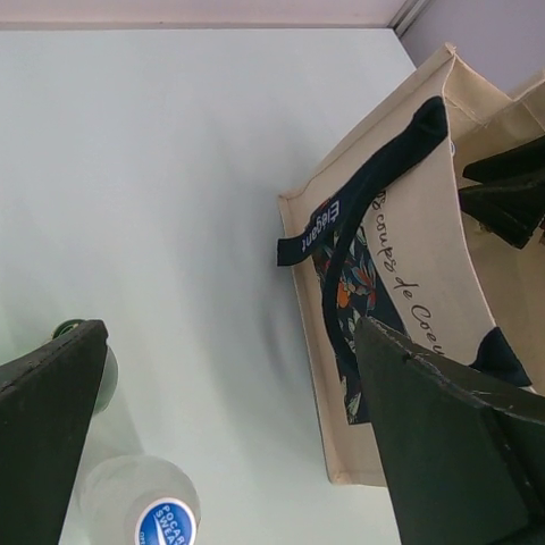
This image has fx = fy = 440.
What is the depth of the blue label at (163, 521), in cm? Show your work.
Actual size ≈ 2.7 cm
Edges: (139, 521), (195, 521)
Size in pixels = 195 - 139 = 56 px
Distance from the camera = focal length * actual size / size in pixels = 440 * 2.7 / 56 = 21.2 cm
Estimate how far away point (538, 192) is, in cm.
35.6
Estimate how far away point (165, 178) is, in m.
0.518
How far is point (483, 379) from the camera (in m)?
0.092
